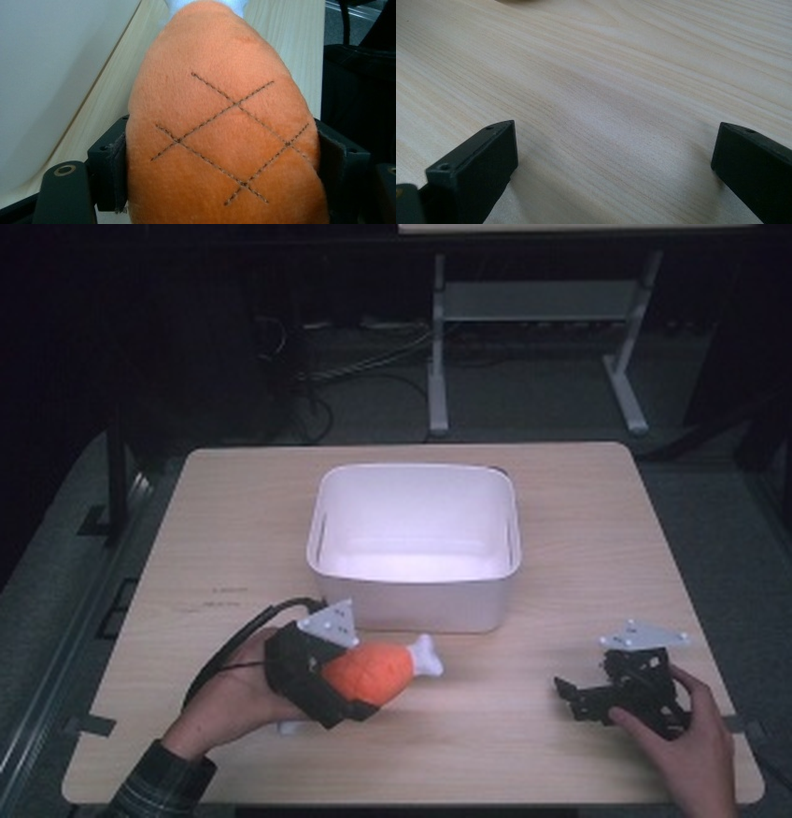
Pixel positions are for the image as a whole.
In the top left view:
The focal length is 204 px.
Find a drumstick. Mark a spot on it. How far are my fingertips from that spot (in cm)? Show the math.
Where the fingertips would meet: at (215, 125), depth ≈ 11.4 cm
Drumstick: at (219, 126), depth ≈ 6.3 cm
Ahead = object depth - fingertip depth = 6.3 - 11.4 = -5.1 cm
Right of the fingertips ≈ -0.3 cm
Down from the fingertips ≈ -0.3 cm
Total distance = √(ahead² + right² + down²) = √((-5.1)² + (-0.3)² + (-0.3)²) = 5.1 cm
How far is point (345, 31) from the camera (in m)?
0.407
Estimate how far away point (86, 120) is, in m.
0.177
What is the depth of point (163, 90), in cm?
6.8
